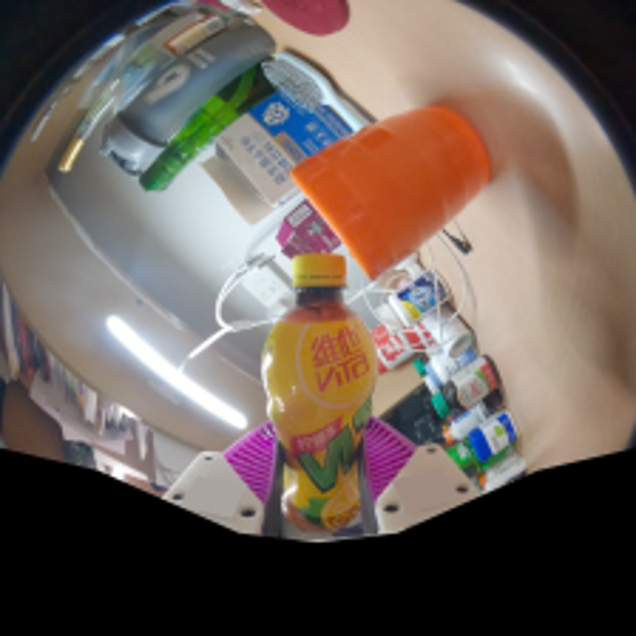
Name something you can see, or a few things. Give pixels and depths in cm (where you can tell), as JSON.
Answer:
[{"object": "pale table", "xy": [114, 299], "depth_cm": 33.9}, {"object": "white cable", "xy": [228, 325]}, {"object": "green-labelled bottle", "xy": [177, 137], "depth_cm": 21.5}, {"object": "wide-mouthed cup", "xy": [401, 177], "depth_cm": 9.1}]

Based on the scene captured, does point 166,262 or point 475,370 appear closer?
point 475,370

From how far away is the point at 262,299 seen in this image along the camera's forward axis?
0.622 meters

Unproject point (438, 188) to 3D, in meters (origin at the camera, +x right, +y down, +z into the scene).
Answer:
(0.057, -0.061, 0.097)

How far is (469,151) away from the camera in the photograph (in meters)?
0.087

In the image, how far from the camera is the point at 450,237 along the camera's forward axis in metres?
0.200

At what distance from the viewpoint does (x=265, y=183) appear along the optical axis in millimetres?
238

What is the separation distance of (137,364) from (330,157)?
0.407 meters

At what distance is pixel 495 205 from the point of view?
114mm

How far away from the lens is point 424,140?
85mm

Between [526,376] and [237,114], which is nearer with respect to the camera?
[526,376]

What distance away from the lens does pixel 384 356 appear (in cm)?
50.6

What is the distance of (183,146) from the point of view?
22.9 cm

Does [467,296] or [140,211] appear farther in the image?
[140,211]

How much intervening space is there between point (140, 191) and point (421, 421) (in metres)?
0.931

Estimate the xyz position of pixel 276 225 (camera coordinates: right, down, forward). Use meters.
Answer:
(-0.094, -0.201, 0.518)

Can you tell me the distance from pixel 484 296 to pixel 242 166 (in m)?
0.296

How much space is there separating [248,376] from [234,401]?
0.124 m
